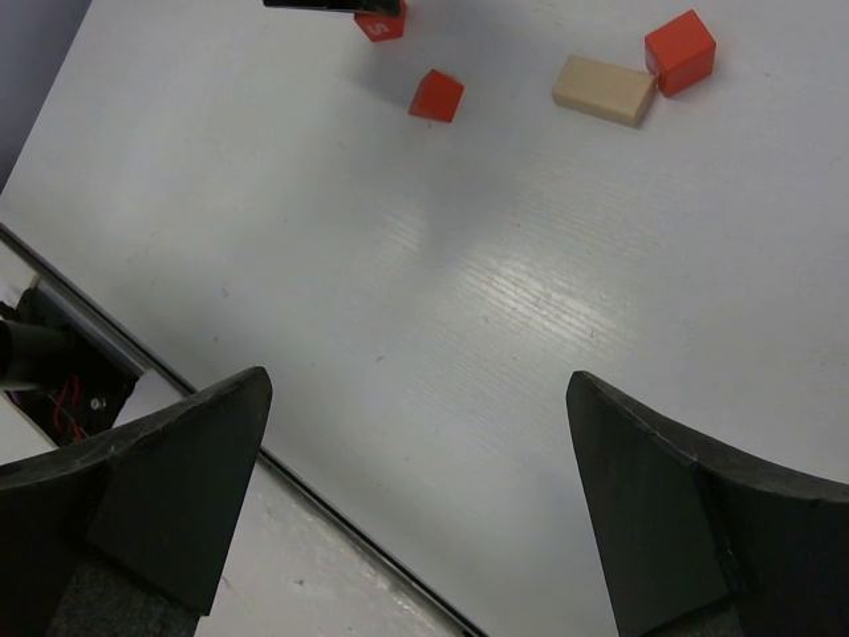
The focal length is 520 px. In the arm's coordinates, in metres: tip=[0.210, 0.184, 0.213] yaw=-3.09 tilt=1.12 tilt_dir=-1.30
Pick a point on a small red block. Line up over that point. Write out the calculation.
Small red block: at (441, 92)
Going straight down, the gripper lands at: (556, 403)
Offset right in the image: about -0.070 m
Offset up in the image: about 0.225 m
Image right, in the arm's axes = (cos(yaw), sin(yaw)) = (cos(-3.09), sin(-3.09)) = (-0.999, -0.052)
Image up, in the arm's axes = (-sin(yaw), cos(yaw)) = (0.052, -0.999)
Move = offset right * image right + offset up * image up = -0.070 * (-0.999, -0.052) + 0.225 * (0.052, -0.999) = (0.082, -0.221) m
Goal = tip + move = (0.210, 0.184) + (0.082, -0.221) = (0.292, -0.037) m
Distance to move = sqrt(0.082^2 + (-0.221)^2) = 0.236 m
Lined up already (within 0.02 m)? 0.236 >= 0.02, so no
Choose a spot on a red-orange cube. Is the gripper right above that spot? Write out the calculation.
Red-orange cube: at (682, 47)
Going straight down, the gripper lands at: (556, 403)
Offset right in the image: about 0.088 m
Offset up in the image: about 0.198 m
Image right, in the arm's axes = (cos(yaw), sin(yaw)) = (cos(-3.09), sin(-3.09)) = (-0.999, -0.052)
Image up, in the arm's axes = (-sin(yaw), cos(yaw)) = (0.052, -0.999)
Move = offset right * image right + offset up * image up = 0.088 * (-0.999, -0.052) + 0.198 * (0.052, -0.999) = (-0.078, -0.202) m
Goal = tip + move = (0.210, 0.184) + (-0.078, -0.202) = (0.132, -0.018) m
Distance to move = sqrt((-0.078)^2 + (-0.202)^2) = 0.217 m
Lined up (within 0.02 m)? 0.217 >= 0.02, so no
